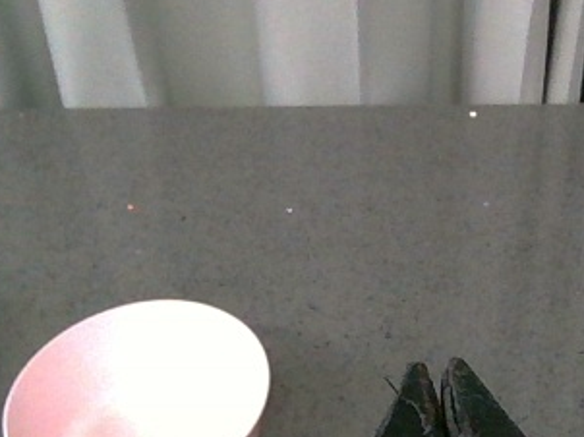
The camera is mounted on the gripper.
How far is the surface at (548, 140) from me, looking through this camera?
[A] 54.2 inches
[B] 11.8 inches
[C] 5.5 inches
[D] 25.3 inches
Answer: [D] 25.3 inches
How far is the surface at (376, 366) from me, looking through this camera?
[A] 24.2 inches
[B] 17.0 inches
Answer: [B] 17.0 inches
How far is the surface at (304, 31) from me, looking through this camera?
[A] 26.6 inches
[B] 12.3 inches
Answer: [A] 26.6 inches
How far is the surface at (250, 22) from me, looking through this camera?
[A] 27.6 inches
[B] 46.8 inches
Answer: [A] 27.6 inches
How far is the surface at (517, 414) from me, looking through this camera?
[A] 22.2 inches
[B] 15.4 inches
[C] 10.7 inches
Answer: [B] 15.4 inches
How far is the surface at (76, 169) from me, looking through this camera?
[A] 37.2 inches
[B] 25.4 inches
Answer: [B] 25.4 inches
